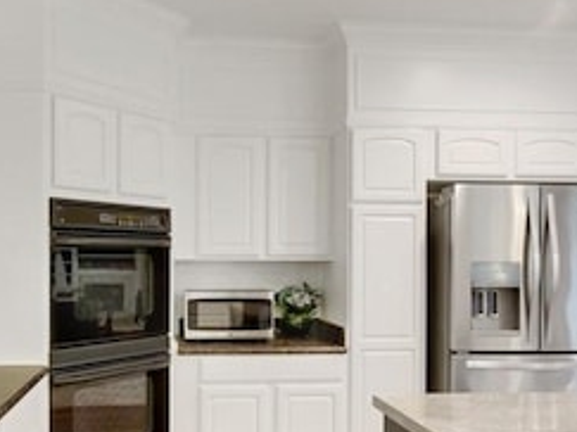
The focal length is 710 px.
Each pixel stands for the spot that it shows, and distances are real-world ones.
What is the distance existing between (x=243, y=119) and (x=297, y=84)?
1.34 ft

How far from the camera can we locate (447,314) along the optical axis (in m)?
3.90

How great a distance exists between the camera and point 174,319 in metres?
4.31

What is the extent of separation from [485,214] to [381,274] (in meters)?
0.63

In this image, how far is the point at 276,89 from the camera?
4.37 m

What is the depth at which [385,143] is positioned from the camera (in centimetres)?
409

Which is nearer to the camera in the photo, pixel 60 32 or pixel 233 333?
pixel 60 32

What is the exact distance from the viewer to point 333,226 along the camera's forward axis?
14.2 feet

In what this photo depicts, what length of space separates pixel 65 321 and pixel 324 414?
61.8 inches

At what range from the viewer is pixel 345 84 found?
4.13 metres

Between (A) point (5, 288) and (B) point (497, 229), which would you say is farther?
(B) point (497, 229)

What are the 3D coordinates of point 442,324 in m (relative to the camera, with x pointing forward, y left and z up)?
(3.94, -0.82, -0.60)

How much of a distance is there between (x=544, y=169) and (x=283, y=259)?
1569 mm

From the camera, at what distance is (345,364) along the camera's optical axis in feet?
12.9

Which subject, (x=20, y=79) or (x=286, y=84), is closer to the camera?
(x=20, y=79)

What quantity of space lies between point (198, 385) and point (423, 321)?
1306 millimetres

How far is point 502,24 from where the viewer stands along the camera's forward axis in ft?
13.6

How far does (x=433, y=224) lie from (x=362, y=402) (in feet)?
3.51

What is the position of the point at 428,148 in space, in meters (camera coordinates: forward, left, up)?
(4.14, -0.76, 0.36)

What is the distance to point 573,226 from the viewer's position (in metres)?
3.96

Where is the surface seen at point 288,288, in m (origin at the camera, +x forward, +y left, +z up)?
(4.51, 0.02, -0.47)
